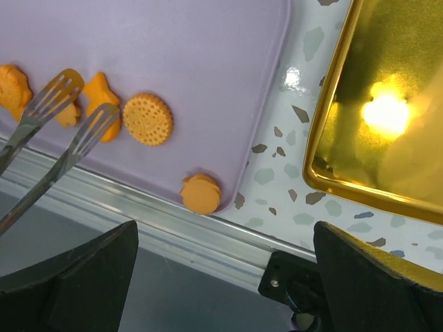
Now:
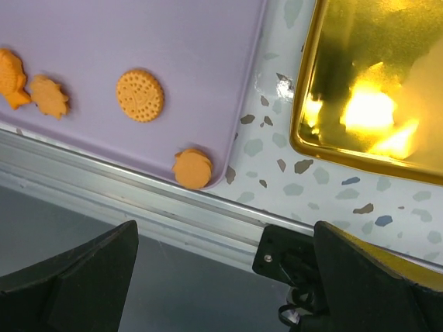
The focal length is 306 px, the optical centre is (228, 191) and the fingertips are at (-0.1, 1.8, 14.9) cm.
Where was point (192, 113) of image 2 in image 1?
[201, 140]
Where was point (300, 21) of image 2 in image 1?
[320, 55]
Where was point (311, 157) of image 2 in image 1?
[323, 190]
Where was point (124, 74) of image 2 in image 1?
[132, 97]
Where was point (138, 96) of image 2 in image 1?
[146, 121]
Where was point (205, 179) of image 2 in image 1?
[214, 206]
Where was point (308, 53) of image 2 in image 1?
[327, 88]
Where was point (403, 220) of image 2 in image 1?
[416, 256]
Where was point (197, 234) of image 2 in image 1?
[203, 253]
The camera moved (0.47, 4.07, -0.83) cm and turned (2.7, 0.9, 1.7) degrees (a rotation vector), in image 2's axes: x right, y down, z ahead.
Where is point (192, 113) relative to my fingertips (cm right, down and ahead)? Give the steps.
Same point in image 1: (201, 140)
Lens distortion: small
With the camera's turn undone = (201, 140) rotated by (-2.7, -0.9, -1.7) degrees = (195, 156)
Shift in y = 156 - 113 = 43 px
Pixels from centre = 156 - 191 = -35 px
Depth = (focal length * move down - pixels from centre * move ahead) / shift = (306 * 4.07 - (-35) * (-0.83)) / 43 = (1245.42 - 29.05) / 43 = 1216.37 / 43 = 28.3 cm
Right of the camera = (x - centre x) * depth / focal length = (192 - 228) * 28.3 / 306 = -3.3 cm
Down from the camera = (y - centre y) * depth / focal length = (113 - 191) * 28.3 / 306 = -7.2 cm
From the fingertips = (right, down, depth) - fingertips = (-3.3, -7.2, 28.3) - (-0.1, 1.8, 14.9) = (-3.2, -9.0, 13.4) cm
Between the fingers? no
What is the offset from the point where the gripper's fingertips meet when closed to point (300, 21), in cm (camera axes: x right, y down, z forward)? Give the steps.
Same point in image 1: (320, 55)
Lens distortion: small
With the camera's turn undone = (320, 55) rotated by (-2.7, -0.9, -1.7) degrees = (309, 70)
Shift in y = 70 - 21 = 49 px
Pixels from centre = 70 - 191 = -121 px
Depth = (focal length * move down - pixels from centre * move ahead) / shift = (306 * 4.07 - (-121) * (-0.83)) / 49 = (1245.42 - 100.43) / 49 = 1144.99 / 49 = 23.4 cm
Right of the camera: about 5.6 cm
Down from the camera: about -13.1 cm
From the fingertips = (right, down, depth) - fingertips = (5.6, -13.1, 23.4) - (-0.1, 1.8, 14.9) = (5.7, -14.9, 8.5) cm
Between the fingers? no
